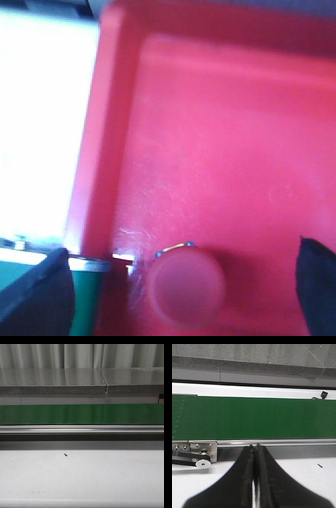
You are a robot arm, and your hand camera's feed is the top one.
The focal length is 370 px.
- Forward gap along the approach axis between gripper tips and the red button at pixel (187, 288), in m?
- Around 0.046 metres.
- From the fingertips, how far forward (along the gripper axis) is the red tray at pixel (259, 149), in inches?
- Around 6.1 inches.
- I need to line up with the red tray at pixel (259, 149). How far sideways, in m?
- Right by 0.055 metres.
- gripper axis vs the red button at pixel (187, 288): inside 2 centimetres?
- No.
